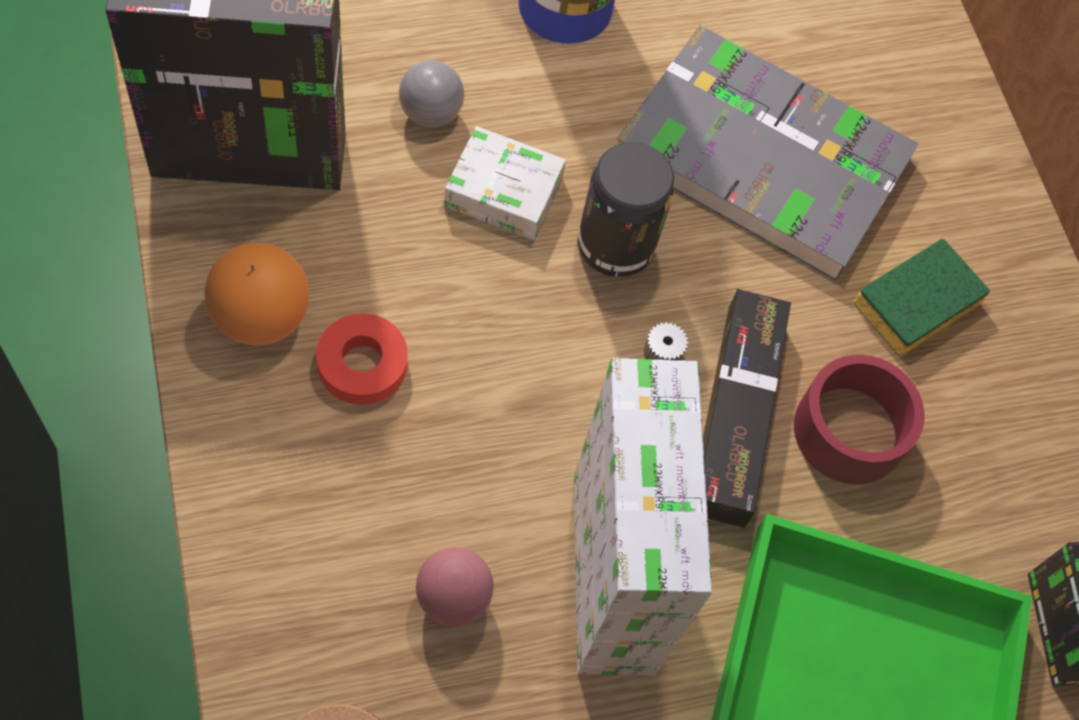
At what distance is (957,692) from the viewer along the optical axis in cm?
105.8

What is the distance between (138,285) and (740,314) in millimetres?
1292

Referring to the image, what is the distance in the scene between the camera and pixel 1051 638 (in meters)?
1.07

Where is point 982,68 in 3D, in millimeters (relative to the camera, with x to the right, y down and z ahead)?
(415, -273, 1328)

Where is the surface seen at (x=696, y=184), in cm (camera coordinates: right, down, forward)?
(13.5, -15.0, 121.4)

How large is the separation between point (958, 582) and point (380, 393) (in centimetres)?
46.3

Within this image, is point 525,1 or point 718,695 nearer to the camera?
point 718,695

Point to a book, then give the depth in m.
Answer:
(770,150), 1.233 m

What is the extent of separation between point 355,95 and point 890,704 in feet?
2.21

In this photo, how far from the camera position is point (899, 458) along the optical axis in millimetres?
1095

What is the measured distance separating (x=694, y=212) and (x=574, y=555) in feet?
1.08

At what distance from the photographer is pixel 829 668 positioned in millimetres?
1057

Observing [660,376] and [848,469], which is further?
[848,469]

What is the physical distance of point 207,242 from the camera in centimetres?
116.9

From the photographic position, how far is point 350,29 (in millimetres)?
1279

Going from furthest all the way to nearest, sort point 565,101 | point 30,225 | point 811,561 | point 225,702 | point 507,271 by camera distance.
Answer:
point 30,225 → point 565,101 → point 507,271 → point 811,561 → point 225,702

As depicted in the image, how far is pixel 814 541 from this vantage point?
1.08 m

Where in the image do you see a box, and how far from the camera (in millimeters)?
[504,183], 1188 millimeters

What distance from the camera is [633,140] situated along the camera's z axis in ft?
4.01
